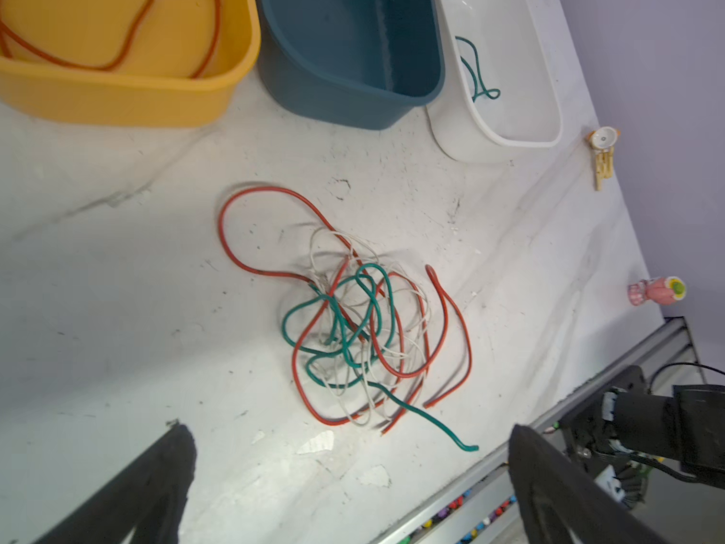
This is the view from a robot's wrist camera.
The spot at pixel (339, 105) vs the table @ (103, 277): is the first one nearer the camera? Answer: no
Based on this photo, what's the distance between the spot at pixel (158, 102) and the spot at pixel (339, 105)? In millimeters, please. A rough figure will do. Number only. Answer: 131
Need depth of the spot at pixel (582, 273) from the camera. In millimeters, please. A rough figure will do. Number only. Answer: 462
am i right that the spot at pixel (361, 182) is further from camera than the spot at pixel (158, 102) Answer: yes
